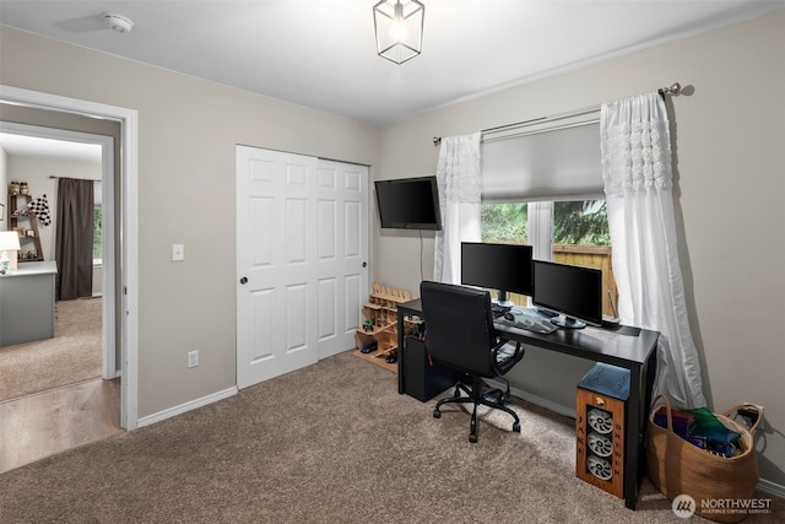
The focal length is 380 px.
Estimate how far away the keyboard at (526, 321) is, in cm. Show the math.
Edges: (500, 316), (557, 329)
Actual span ≈ 38.2 cm
Span in pixels = √((557 − 500)² + (329 − 316)²) = 58 px
Distance = focal length × actual span / span in pixels = 380 × 38.2 / 58 = 250.3 cm
